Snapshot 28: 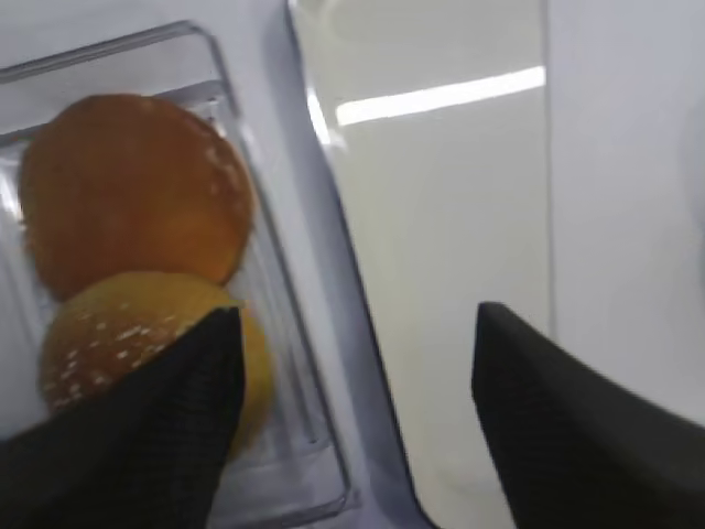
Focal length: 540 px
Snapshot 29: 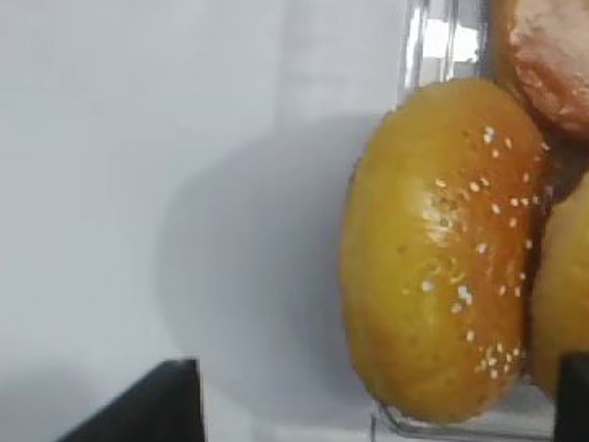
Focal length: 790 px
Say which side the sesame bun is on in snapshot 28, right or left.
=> left
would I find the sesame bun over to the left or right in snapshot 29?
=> right
